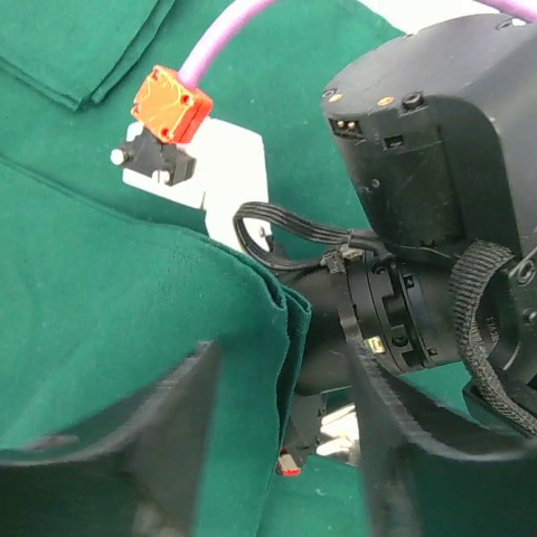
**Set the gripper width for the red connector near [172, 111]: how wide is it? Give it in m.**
0.025 meters

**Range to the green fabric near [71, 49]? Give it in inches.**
10.0 inches

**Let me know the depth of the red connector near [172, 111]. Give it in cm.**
15.5 centimeters

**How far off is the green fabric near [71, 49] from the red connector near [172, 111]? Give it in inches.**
6.1 inches

